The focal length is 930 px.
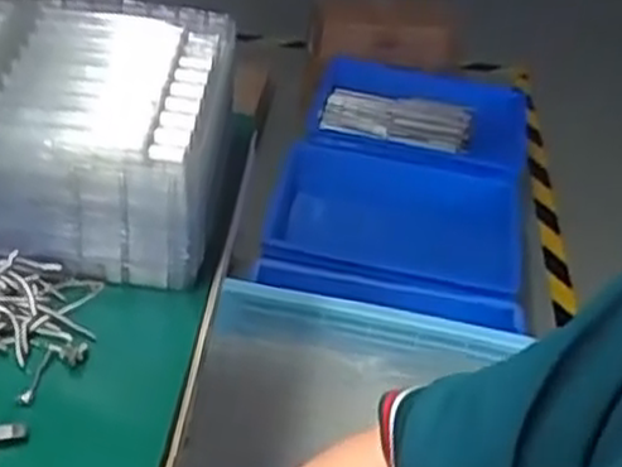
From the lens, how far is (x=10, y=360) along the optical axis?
1.621 ft

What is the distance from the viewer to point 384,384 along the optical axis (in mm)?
874

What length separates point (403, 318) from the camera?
37.17 inches

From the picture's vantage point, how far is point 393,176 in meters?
1.639

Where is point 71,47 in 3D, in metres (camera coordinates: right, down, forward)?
(-0.148, -0.115, 0.560)

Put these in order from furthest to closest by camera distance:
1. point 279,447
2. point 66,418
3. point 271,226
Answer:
point 271,226
point 279,447
point 66,418

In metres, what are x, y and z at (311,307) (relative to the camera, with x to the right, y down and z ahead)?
(-0.001, 0.075, 0.945)

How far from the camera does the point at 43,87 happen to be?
0.523 metres

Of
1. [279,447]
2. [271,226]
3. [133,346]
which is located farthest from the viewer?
[271,226]

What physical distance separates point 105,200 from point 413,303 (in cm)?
90.6

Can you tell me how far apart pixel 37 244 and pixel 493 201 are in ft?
3.948

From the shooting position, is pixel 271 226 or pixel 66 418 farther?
pixel 271 226

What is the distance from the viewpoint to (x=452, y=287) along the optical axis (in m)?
1.382

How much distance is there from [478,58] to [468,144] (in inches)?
16.67

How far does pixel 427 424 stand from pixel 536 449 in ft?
0.262

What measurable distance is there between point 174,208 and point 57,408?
0.411ft

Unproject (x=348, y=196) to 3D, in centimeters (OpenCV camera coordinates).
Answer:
(6.4, -6.5, 161.9)

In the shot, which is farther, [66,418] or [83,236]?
[83,236]

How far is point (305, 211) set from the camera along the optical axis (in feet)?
5.220

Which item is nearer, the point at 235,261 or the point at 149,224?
the point at 149,224

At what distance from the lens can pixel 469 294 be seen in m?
1.379

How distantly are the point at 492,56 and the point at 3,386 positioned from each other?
1859 millimetres

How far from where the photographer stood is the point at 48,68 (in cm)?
53.6
